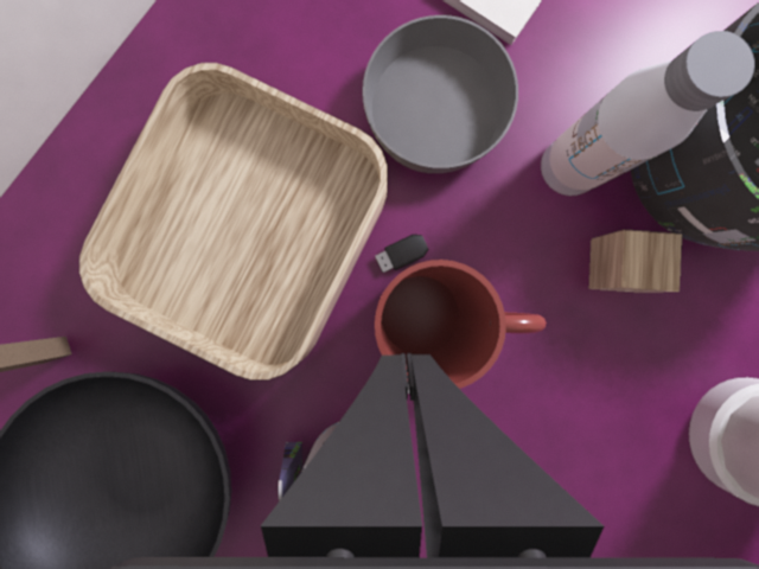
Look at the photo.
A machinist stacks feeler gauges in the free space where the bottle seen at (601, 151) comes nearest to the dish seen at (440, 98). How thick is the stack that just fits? Roughly 37 millimeters
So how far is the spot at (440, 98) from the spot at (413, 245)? Roughly 121 millimeters
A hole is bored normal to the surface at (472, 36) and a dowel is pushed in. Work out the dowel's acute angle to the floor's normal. Roughly 82 degrees
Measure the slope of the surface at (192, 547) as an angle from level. Roughly 46 degrees
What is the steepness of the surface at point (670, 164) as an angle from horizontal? Roughly 85 degrees
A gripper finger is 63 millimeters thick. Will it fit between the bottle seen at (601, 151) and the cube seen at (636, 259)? No
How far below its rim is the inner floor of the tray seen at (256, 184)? Roughly 31 millimeters
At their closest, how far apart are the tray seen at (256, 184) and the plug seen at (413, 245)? Roughly 12 millimeters
